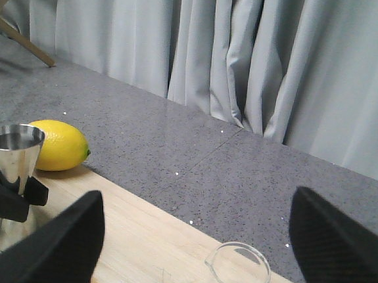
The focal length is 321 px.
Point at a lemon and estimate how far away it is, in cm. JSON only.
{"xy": [56, 145], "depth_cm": 38.4}
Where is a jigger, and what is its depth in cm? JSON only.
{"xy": [12, 154], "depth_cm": 26.5}
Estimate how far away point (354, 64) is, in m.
0.55
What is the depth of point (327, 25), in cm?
55.8
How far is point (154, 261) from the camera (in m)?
0.32
